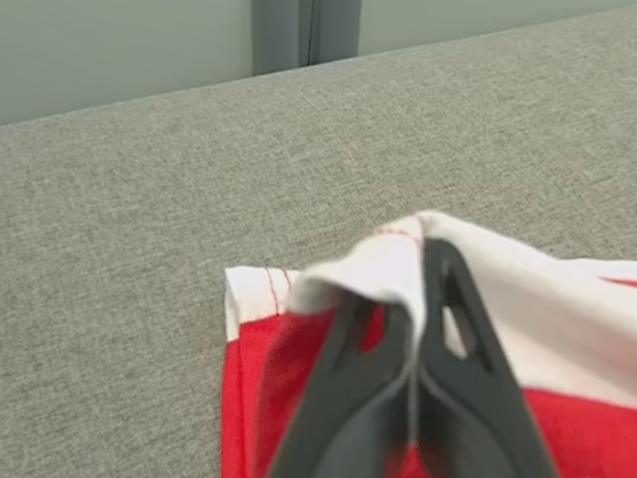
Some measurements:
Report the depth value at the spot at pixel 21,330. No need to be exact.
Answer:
roughly 18 centimeters
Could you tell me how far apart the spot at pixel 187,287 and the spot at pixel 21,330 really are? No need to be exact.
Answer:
roughly 4 centimeters
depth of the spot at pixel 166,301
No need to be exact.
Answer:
roughly 19 centimeters
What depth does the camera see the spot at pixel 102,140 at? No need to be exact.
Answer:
roughly 23 centimeters
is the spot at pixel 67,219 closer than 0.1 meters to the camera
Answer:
no
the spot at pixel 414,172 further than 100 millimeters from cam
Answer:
yes
